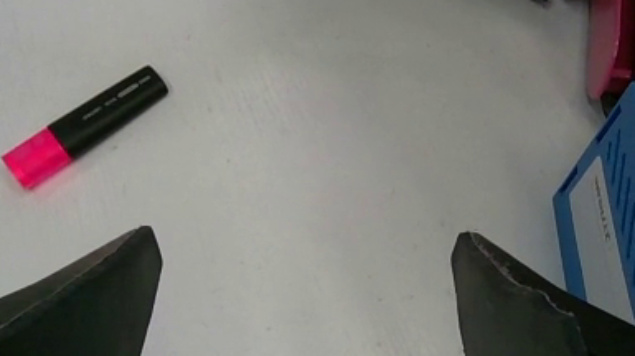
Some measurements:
- the pink cap at (37,159) breadth: 31 millimeters.
